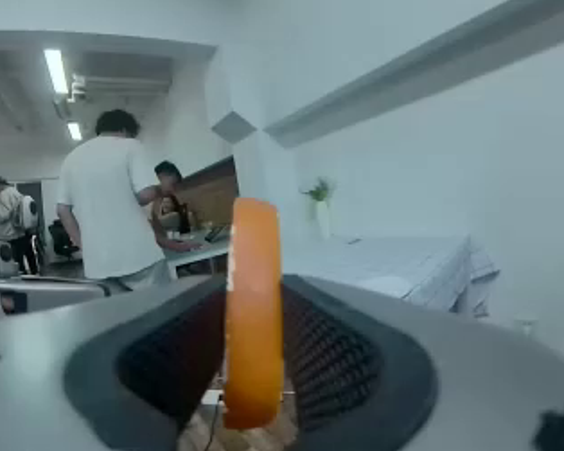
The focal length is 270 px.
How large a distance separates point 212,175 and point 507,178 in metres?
2.62

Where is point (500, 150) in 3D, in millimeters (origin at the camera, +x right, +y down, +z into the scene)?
(782, -213, 809)

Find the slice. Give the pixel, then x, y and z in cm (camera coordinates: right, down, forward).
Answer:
(252, 302), at (-1.1, 3.1, 11.0)

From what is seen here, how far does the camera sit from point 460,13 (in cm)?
61.8

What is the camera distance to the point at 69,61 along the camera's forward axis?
252.0 centimetres

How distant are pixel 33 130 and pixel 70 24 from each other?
19.769 ft

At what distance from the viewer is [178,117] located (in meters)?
3.14

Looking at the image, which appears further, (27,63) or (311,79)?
(27,63)

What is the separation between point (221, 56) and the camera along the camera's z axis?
5.057ft

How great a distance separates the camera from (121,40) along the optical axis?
4.068 ft

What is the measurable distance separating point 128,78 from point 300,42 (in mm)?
2910

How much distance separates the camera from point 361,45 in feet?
3.10

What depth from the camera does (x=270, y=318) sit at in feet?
0.37

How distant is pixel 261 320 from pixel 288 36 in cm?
156.4

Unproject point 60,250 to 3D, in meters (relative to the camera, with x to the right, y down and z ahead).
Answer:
(-4.876, 0.878, 5.142)

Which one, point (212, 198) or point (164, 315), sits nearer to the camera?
point (164, 315)

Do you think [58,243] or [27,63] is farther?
[58,243]

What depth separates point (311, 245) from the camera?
1461mm
